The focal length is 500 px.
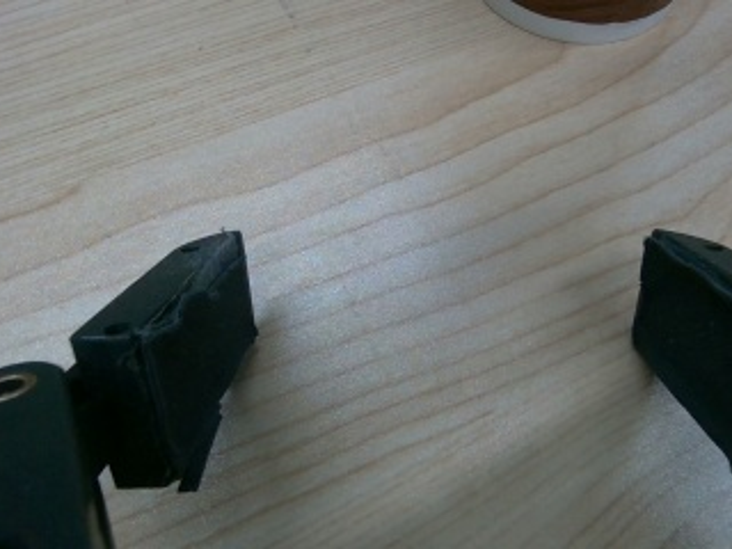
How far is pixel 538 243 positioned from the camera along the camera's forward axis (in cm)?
11.0

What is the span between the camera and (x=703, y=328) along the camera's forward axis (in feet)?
0.234

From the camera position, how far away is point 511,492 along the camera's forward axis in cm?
8.9

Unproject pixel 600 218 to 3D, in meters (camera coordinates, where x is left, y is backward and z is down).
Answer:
(-0.055, -0.112, -0.013)

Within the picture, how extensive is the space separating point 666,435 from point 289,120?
11.2 cm

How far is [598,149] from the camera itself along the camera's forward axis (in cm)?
12.0

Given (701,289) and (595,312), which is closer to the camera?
(701,289)

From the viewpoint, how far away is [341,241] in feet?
0.373

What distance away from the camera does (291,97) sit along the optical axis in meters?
0.133

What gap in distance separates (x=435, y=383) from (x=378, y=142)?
0.202ft

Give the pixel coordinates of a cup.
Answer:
(577, 17)

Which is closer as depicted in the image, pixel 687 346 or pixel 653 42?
pixel 687 346

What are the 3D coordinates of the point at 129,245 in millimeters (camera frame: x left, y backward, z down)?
(53, -117, -6)

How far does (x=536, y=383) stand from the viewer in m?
0.097

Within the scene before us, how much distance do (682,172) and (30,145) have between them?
6.39 inches

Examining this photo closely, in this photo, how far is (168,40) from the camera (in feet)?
0.476

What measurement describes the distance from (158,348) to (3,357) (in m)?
0.064

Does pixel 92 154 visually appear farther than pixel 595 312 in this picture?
Yes
